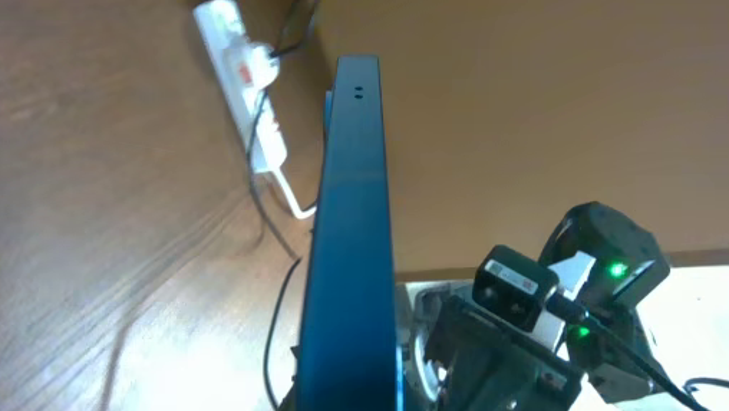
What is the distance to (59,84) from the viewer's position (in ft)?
1.14

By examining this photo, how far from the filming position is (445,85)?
2.876ft

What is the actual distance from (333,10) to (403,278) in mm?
579

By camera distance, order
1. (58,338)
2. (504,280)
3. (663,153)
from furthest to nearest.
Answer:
(663,153) → (58,338) → (504,280)

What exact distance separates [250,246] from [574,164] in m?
0.62

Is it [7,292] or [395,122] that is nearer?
[7,292]

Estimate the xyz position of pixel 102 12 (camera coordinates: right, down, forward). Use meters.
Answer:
(-0.226, -0.167, 0.401)

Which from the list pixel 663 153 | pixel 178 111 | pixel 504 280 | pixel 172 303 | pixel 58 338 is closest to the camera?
pixel 504 280

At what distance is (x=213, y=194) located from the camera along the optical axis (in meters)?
0.50

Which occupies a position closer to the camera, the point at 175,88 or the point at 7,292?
the point at 7,292

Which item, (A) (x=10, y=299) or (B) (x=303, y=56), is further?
(B) (x=303, y=56)

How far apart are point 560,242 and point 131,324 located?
0.34 metres

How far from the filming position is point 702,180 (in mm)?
808

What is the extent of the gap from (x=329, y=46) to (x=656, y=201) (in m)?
0.68

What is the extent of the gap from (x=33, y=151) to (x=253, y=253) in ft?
0.90

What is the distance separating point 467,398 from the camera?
0.895 ft

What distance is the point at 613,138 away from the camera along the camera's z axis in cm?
82.6

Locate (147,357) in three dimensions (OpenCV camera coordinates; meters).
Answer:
(-0.179, 0.125, 0.377)

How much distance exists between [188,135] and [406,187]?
571 millimetres

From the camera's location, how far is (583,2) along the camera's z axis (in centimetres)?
76.3

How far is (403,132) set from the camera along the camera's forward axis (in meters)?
0.94

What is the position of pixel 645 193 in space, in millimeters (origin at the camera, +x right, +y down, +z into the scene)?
(509, -22, 845)

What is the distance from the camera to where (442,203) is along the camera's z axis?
97.2 centimetres
